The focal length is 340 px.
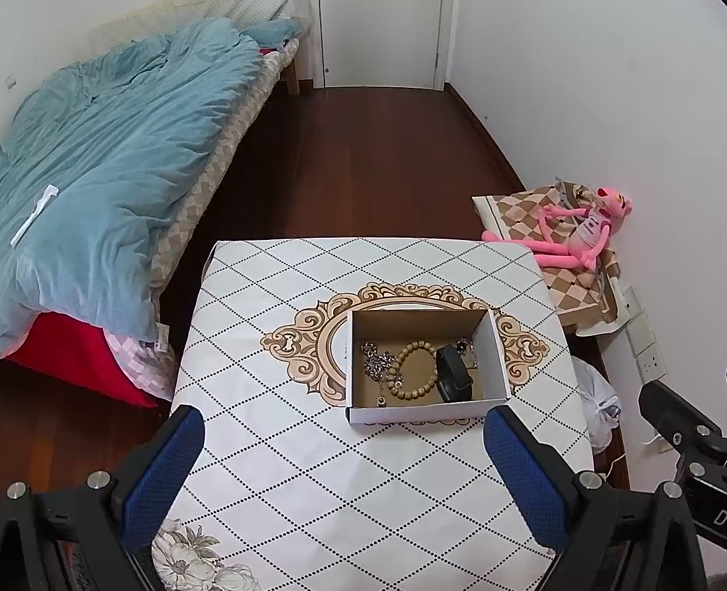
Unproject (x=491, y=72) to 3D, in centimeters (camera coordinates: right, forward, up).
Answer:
(68.3, 141.5, 116.4)

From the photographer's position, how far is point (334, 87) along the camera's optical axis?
2.14 metres

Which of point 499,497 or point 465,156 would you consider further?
point 465,156

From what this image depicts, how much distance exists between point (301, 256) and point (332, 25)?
208.4 cm

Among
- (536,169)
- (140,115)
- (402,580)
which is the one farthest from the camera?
(536,169)

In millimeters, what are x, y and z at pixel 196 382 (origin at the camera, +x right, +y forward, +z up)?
(-225, 413, -117)

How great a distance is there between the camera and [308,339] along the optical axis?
18.13 inches

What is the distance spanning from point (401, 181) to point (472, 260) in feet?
3.22

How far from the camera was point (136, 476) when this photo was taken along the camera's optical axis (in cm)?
6.4

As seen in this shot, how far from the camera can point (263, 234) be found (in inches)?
47.99

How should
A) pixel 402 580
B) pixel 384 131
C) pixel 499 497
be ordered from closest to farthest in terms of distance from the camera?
pixel 402 580 → pixel 499 497 → pixel 384 131

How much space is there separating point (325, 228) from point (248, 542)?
3.556 feet

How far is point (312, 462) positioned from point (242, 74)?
1.13m

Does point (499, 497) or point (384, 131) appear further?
point (384, 131)

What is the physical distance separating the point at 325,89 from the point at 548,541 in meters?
2.60

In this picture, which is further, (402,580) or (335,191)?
(335,191)

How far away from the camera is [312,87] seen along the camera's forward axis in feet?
6.95

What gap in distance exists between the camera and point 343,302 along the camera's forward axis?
0.50 m

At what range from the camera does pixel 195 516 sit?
0.31 metres

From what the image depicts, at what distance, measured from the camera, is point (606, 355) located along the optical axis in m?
0.82

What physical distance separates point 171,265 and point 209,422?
13.90 inches

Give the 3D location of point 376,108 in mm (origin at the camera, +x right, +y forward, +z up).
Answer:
(95, 1912, 1176)

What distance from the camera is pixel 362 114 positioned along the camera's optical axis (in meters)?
1.85
